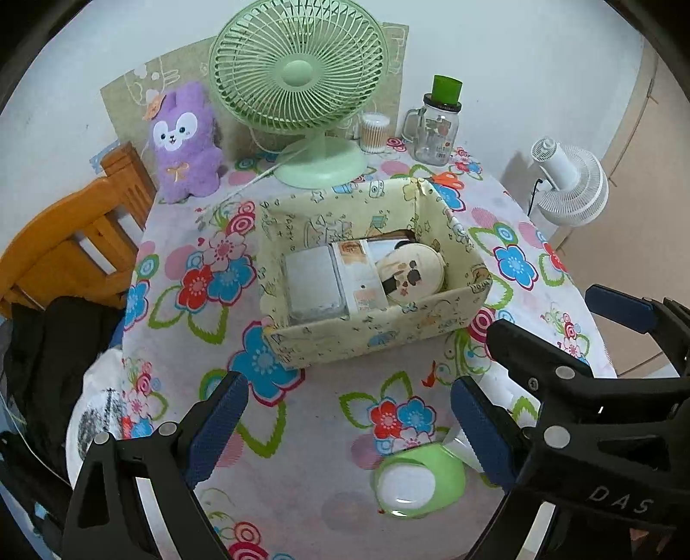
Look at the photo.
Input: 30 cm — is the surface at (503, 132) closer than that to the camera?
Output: no
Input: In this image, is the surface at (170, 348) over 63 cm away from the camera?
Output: no
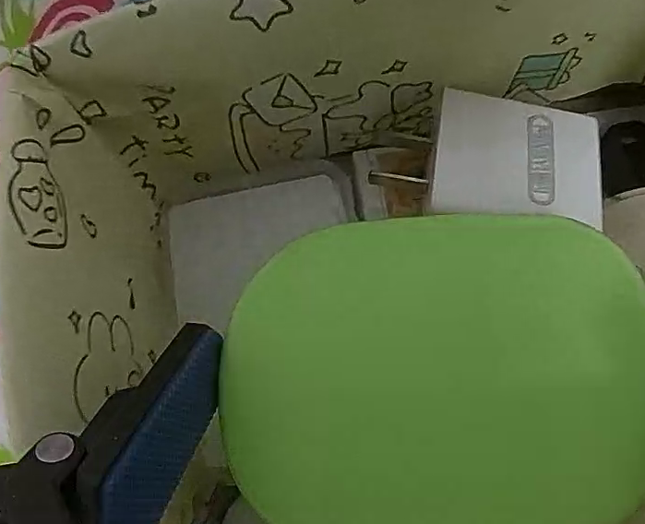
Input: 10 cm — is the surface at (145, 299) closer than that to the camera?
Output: no
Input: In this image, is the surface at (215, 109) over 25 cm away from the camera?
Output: no
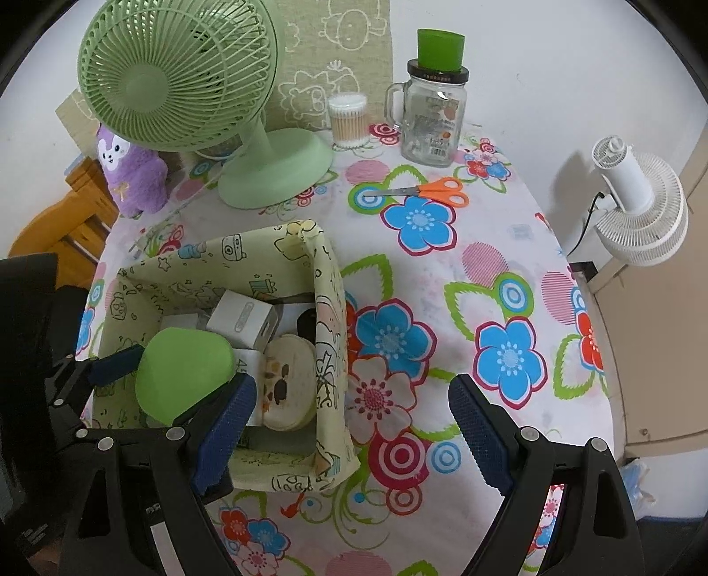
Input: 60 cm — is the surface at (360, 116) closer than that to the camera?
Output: yes
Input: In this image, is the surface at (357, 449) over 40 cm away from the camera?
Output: no
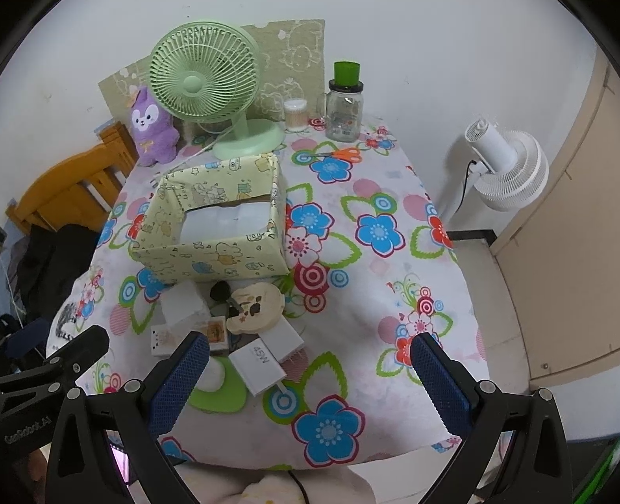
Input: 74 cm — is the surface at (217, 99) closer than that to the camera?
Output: yes
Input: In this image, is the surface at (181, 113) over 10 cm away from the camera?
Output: yes
